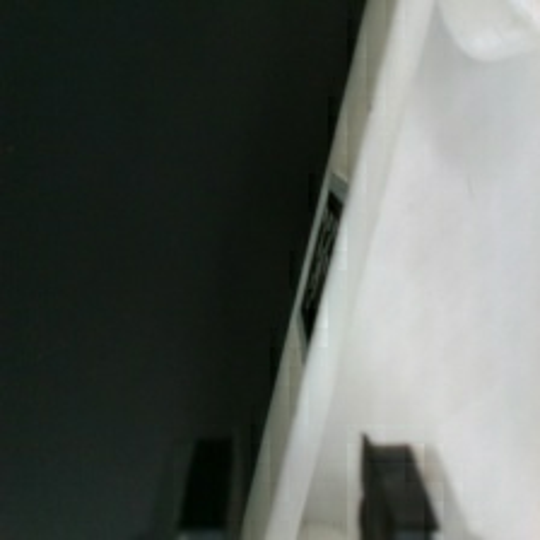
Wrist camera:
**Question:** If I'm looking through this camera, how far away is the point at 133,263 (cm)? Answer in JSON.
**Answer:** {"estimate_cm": 10.9}

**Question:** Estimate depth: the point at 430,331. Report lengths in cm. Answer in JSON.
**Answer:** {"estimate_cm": 11.1}

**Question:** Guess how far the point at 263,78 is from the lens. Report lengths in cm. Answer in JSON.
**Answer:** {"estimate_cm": 10.4}

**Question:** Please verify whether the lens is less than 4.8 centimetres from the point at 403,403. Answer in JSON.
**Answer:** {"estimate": false}

